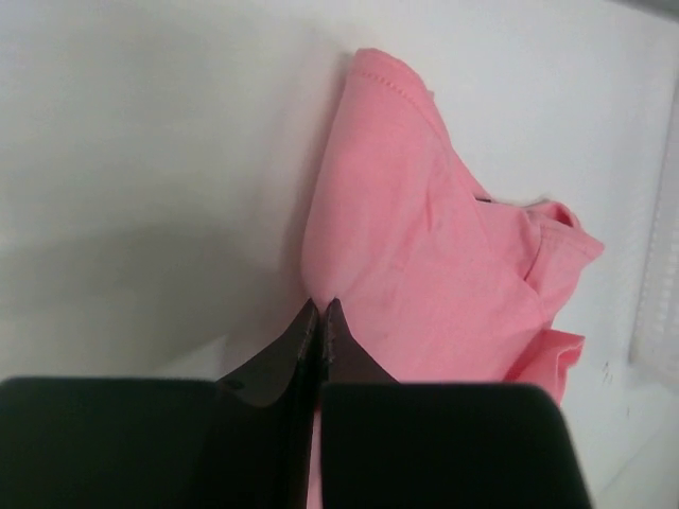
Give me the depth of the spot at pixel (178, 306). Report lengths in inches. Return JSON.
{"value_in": 5.2}
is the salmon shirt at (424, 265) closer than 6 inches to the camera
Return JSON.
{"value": false}
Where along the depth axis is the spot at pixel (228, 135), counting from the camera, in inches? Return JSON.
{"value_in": 5.2}
